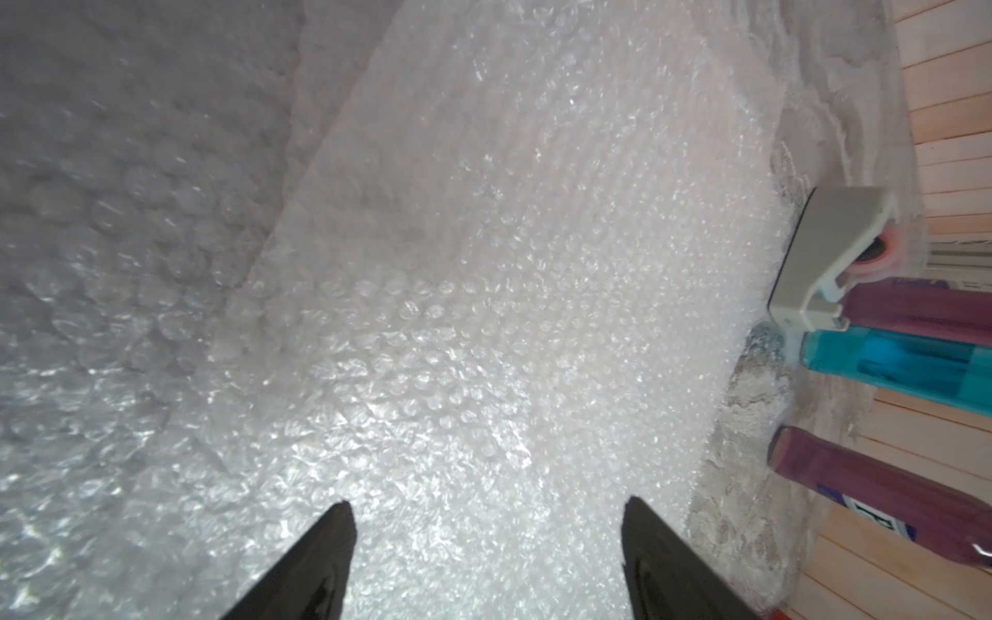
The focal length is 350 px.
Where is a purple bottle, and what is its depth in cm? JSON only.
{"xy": [807, 466], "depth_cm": 36.2}
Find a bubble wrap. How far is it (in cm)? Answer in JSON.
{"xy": [494, 308], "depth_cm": 16.6}
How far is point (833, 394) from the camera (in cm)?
44.9
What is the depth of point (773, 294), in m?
0.31
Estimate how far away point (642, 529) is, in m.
0.08
